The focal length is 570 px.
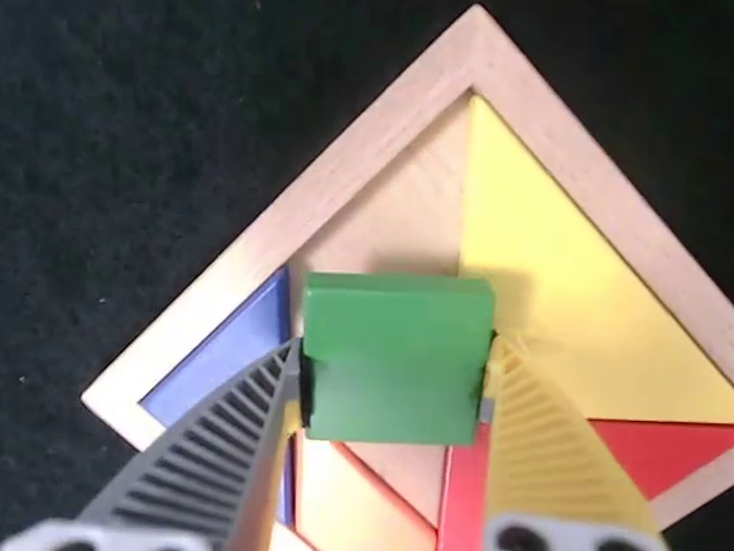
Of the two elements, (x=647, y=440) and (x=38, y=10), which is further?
(x=647, y=440)

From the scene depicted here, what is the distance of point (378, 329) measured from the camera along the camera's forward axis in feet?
0.361

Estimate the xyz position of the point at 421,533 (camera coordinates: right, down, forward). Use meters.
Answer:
(0.013, 0.063, 0.142)

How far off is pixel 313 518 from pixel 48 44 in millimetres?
119

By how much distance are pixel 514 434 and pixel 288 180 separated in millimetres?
64

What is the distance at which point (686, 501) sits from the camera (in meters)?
0.140

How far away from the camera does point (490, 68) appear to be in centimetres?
10.3

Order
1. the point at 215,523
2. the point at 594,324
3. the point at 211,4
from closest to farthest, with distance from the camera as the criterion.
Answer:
the point at 215,523, the point at 211,4, the point at 594,324

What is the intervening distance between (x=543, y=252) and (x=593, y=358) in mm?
27

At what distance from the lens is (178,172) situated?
0.116 m

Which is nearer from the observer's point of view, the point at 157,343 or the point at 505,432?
the point at 505,432

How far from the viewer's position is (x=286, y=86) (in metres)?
0.109

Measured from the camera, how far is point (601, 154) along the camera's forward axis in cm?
10.8

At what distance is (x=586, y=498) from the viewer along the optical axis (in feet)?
0.272

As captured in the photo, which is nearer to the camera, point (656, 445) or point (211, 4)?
point (211, 4)

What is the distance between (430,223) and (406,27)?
37mm

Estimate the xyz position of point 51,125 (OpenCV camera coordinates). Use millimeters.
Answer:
(-64, -30, 115)

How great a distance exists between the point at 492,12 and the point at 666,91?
0.036 meters

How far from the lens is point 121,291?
128 mm

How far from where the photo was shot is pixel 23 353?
0.444 ft

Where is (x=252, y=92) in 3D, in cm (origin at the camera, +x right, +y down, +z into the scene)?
(-2.2, -3.5, 10.9)

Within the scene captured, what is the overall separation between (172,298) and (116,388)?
2.3 centimetres

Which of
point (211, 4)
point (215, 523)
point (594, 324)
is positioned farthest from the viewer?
point (594, 324)
